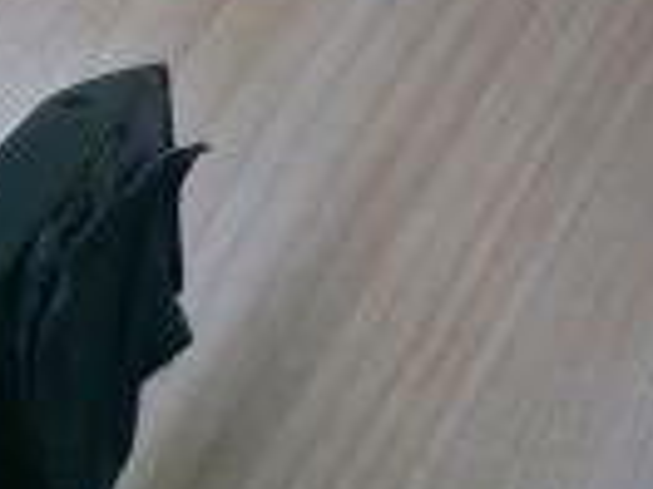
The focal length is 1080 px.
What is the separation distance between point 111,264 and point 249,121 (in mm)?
78

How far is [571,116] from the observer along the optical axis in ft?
0.581

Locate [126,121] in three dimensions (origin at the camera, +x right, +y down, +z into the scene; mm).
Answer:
(-18, -11, 97)

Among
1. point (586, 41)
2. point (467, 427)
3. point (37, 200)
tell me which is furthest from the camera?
point (586, 41)

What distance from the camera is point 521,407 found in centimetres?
16.2

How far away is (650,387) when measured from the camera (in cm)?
16.6

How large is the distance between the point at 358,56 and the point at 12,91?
5.3 cm

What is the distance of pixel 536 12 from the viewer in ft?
0.595

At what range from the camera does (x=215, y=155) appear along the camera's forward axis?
0.164 m

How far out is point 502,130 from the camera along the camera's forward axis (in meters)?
0.174

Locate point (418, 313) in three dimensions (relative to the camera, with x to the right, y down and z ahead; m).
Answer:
(0.014, 0.010, 0.163)

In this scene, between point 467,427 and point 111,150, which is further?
point 467,427

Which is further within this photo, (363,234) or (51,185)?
(363,234)

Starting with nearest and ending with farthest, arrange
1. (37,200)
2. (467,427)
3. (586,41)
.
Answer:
(37,200) → (467,427) → (586,41)

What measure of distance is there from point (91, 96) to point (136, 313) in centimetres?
2.1

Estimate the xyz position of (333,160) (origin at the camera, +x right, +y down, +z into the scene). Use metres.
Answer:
(0.001, -0.013, 0.168)

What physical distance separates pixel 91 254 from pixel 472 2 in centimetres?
11.1

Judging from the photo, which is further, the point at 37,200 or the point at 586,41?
the point at 586,41

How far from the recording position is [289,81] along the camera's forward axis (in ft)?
0.558

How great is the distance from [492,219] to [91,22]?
0.229ft

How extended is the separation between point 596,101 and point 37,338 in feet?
0.407

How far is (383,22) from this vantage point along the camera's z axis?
176mm

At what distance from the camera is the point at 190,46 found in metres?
0.169
